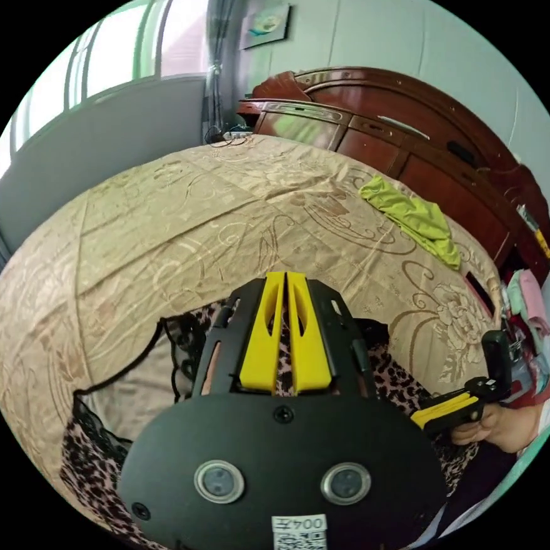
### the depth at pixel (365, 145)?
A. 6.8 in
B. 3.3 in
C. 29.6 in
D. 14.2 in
C

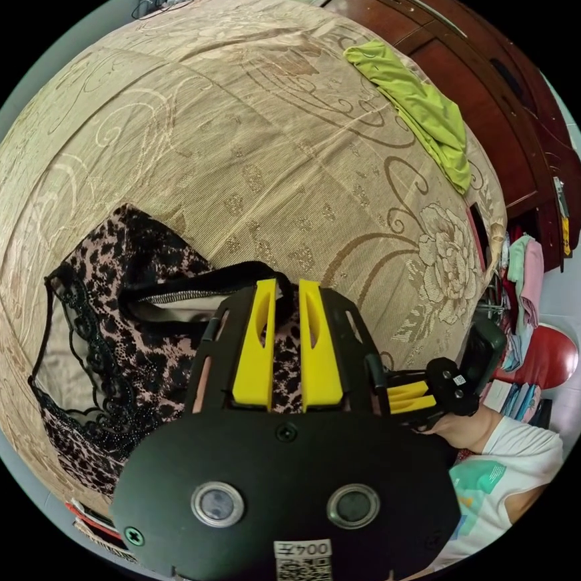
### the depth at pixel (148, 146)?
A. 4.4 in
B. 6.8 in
B

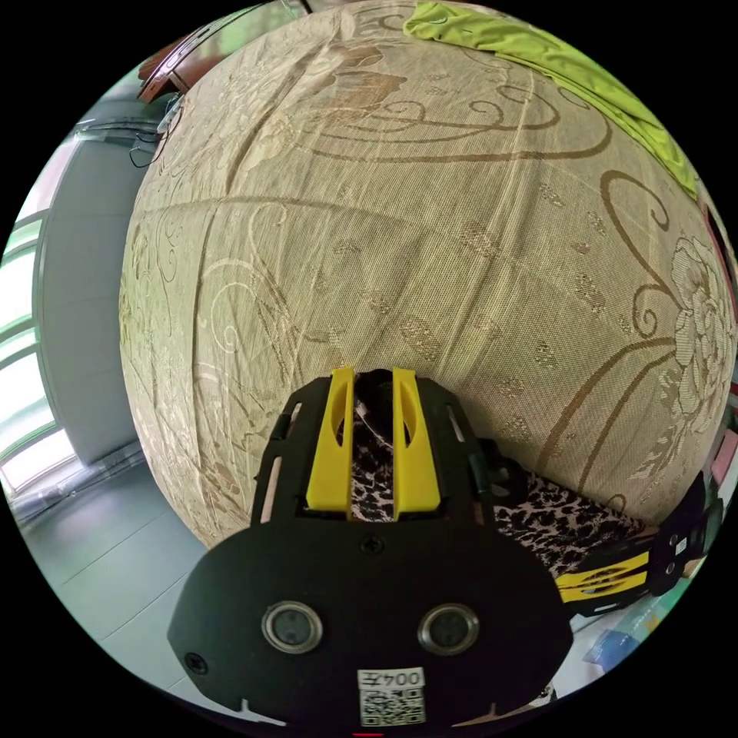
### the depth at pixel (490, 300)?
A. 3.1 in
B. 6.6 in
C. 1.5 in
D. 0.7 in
B

